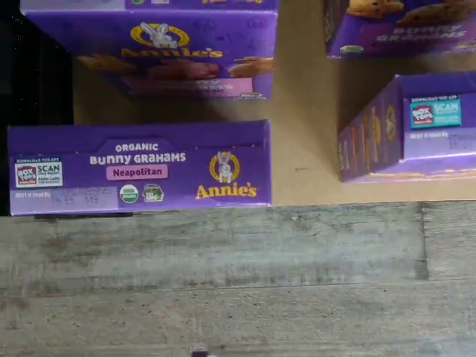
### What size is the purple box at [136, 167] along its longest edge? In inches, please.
5.3 inches

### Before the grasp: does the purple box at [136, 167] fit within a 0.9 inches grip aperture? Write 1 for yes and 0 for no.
0

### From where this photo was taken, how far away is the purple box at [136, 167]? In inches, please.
9.1 inches

